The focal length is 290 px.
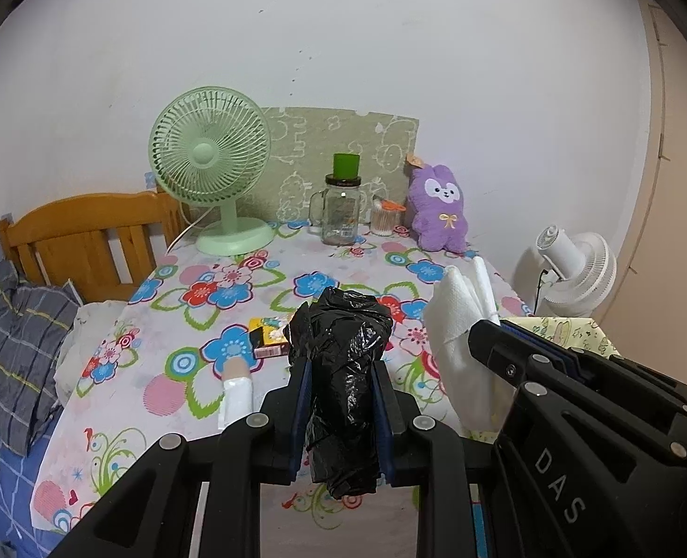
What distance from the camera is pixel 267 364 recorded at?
320mm

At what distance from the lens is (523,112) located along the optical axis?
0.59m

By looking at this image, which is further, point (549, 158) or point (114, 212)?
point (549, 158)

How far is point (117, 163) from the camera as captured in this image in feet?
1.78

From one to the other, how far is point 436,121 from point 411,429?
2.357 ft

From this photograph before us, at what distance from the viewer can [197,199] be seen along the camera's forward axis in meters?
0.45

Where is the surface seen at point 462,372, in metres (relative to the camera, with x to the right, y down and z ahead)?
(0.065, 0.050, 0.141)

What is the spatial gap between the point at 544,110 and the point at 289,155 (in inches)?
29.20

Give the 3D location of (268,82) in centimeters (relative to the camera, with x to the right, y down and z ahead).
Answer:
(-16.4, -44.7, 52.4)

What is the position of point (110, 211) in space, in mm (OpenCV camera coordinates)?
(-629, -194, 576)

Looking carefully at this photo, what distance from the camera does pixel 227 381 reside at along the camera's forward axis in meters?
0.28

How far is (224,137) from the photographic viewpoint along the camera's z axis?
386 millimetres

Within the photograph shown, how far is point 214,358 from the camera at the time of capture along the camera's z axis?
1.034 ft

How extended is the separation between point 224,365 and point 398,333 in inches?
8.99

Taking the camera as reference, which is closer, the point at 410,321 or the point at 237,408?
the point at 237,408

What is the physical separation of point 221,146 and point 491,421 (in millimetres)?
475

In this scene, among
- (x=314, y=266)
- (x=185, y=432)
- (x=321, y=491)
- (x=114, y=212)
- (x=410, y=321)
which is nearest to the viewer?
(x=321, y=491)

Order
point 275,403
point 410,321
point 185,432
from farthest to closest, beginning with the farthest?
point 410,321, point 185,432, point 275,403

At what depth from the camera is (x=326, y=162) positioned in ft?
2.12

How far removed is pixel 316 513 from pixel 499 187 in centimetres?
84.0

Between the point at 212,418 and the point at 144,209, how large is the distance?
0.60 meters

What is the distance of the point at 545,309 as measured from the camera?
756 mm

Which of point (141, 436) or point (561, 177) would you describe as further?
point (561, 177)
